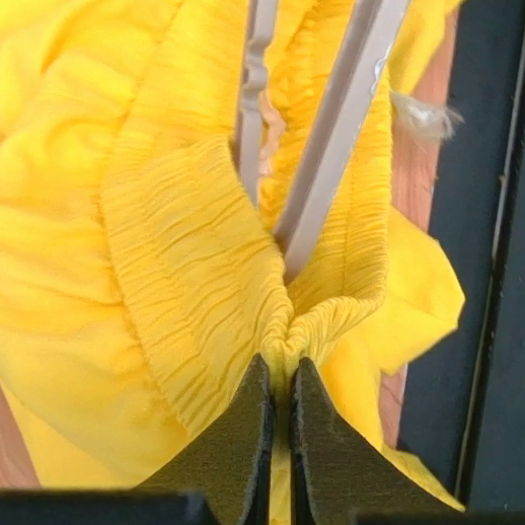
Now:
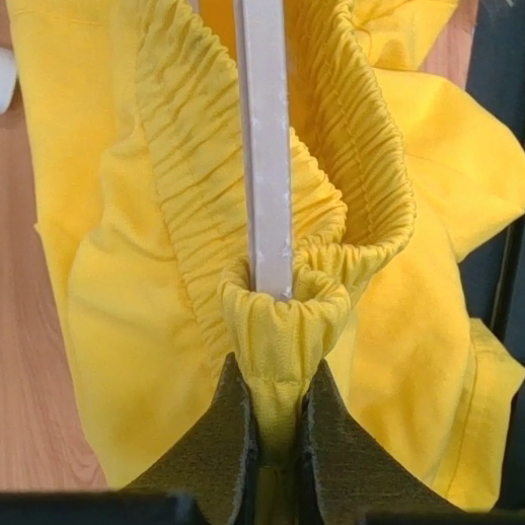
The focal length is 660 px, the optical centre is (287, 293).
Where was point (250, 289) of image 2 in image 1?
moved
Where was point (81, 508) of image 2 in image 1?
on the gripper
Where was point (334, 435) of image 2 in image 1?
on the gripper
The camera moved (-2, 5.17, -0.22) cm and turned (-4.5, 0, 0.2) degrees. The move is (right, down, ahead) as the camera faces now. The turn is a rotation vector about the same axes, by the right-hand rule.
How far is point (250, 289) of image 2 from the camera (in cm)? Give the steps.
Same point in image 1: it moved, so can't triangulate
Depth ≈ 11.2 cm
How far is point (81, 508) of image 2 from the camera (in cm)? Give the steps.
Same point in image 1: it moves with the camera, so can't triangulate
Depth ≈ 3.4 cm
